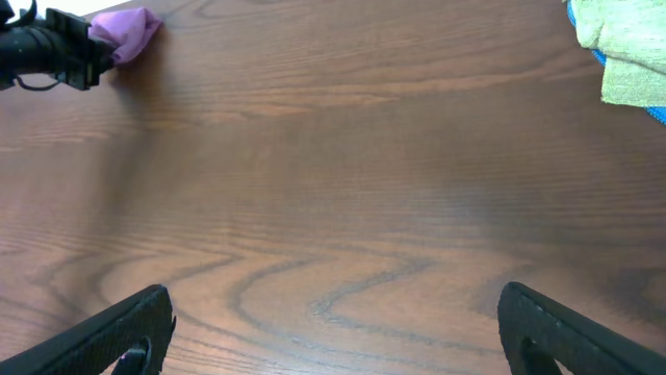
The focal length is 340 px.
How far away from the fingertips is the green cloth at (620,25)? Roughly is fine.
approximately 35cm

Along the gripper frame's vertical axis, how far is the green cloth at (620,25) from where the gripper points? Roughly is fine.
up 8cm

